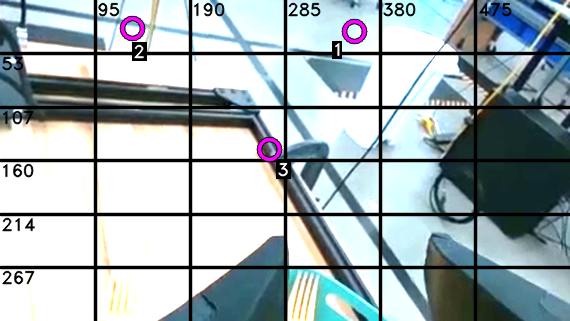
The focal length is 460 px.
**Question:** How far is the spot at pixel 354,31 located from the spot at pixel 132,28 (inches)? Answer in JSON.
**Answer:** {"value_in": 80.6}

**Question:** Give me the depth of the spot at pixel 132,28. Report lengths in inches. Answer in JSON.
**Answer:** {"value_in": 103.4}

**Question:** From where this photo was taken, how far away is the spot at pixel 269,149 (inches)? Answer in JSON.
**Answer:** {"value_in": 26.8}

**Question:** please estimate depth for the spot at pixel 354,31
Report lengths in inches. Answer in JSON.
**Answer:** {"value_in": 158.3}

